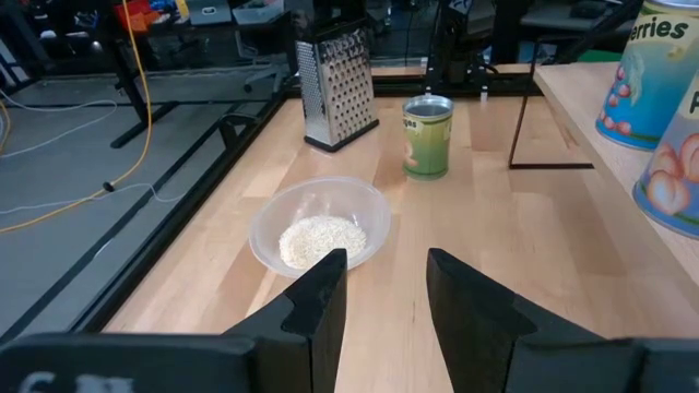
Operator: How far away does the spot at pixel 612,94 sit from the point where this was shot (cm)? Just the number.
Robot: 27.7
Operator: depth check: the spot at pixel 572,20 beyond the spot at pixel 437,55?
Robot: yes
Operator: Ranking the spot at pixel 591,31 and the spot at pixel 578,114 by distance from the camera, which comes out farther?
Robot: spot at pixel 591,31
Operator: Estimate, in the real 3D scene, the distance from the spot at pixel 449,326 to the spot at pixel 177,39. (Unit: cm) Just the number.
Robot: 418.4
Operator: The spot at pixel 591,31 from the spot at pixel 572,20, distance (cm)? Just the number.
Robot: 25.0
